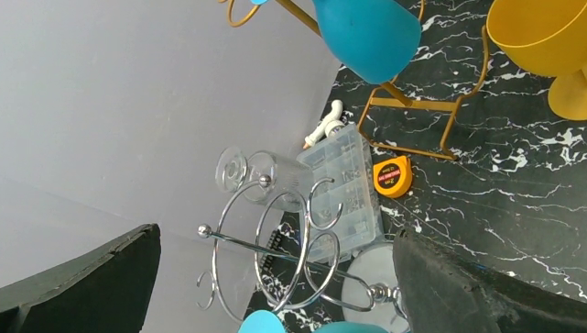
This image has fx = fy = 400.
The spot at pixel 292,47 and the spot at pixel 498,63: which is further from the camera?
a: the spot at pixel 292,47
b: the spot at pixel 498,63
a
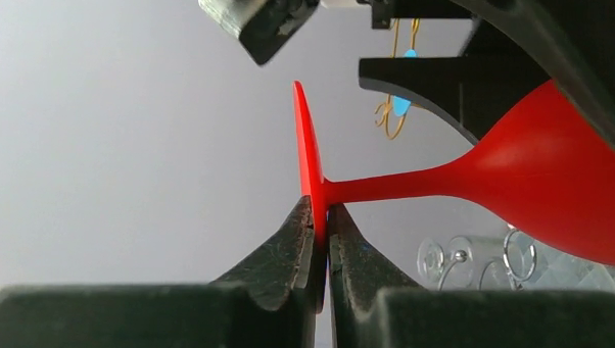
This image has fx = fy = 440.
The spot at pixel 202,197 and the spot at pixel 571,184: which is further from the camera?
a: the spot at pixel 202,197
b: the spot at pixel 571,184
a
